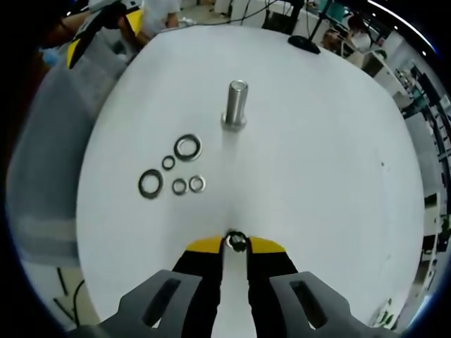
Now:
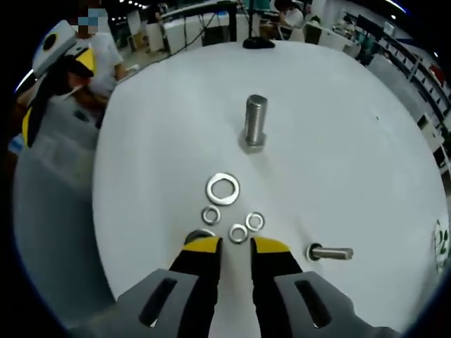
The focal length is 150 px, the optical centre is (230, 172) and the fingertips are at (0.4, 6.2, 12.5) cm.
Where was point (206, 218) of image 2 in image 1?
[165, 164]
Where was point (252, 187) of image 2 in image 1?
[211, 156]
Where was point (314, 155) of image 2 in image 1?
[287, 159]
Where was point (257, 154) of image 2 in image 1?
[232, 133]
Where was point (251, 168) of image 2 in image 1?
[220, 142]
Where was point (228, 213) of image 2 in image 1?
[182, 167]
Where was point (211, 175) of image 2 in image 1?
[186, 134]
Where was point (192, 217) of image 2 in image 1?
[156, 158]
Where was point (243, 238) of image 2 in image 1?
[182, 191]
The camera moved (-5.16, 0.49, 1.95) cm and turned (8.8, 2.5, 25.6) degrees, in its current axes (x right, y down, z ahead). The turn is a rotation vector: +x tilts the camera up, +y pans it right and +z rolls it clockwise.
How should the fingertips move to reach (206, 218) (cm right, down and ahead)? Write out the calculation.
In image 1: (165, 164)
Lens distortion: too large to triangulate
Depth by eye ≈ 13.9 cm
Right of the camera ≈ -2.3 cm
Down from the camera ≈ 4.4 cm
From the fingertips = (right, down, depth) - fingertips = (-2.3, 4.4, 13.9) - (0.4, 6.2, 12.5) = (-2.7, -1.8, 1.4) cm
Would the fingertips close on that exact spot? maybe
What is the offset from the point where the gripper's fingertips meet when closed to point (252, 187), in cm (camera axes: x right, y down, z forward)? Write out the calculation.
In image 1: (211, 156)
Lens distortion: small
Corrected for the turn = (211, 156) rotated by (-8.8, -2.5, -25.6) degrees = (205, 190)
Shift in x = 205 - 252 = -47 px
Pixels from centre = 205 - 230 = -25 px
Depth = (focal length · move right - pixels from centre · move ahead) / shift = (150 · (-5.16) - (-25) · 1.95) / (-47) = (-774 - (-48.75)) / (-47) = -725.25 / (-47) = 15.4 cm
Right of the camera = (x - centre x) · depth / focal length = (252 - 230) · 15.4 / 150 = 2.3 cm
Down from the camera = (y - centre y) · depth / focal length = (187 - 172) · 15.4 / 150 = 1.5 cm
From the fingertips = (right, down, depth) - fingertips = (2.3, 1.5, 15.4) - (0.4, 6.2, 12.5) = (1.9, -4.7, 2.9) cm
Would the fingertips close on that exact spot? no
